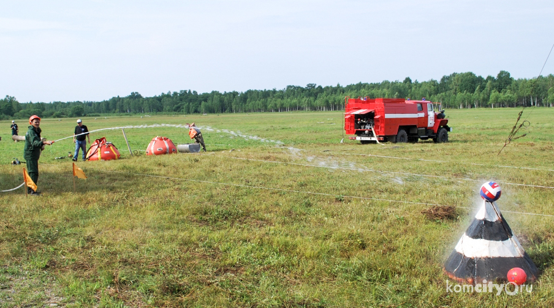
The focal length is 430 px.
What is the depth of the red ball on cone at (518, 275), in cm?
444.5
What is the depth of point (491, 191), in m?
4.531
